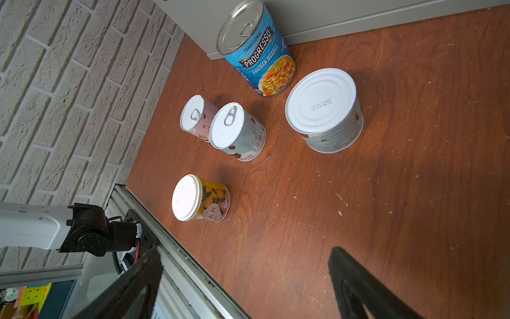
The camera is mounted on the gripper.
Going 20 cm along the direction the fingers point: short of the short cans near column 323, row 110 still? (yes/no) No.
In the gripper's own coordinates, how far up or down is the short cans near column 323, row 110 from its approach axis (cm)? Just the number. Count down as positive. -4.1
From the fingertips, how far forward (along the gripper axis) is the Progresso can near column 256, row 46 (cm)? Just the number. 21.6
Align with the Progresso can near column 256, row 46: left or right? right
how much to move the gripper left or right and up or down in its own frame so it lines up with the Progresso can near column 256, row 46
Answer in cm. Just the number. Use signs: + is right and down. (2.0, -10.1)
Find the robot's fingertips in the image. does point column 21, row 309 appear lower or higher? Lower.
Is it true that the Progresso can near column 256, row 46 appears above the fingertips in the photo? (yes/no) Yes.
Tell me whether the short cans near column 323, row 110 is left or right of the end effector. right
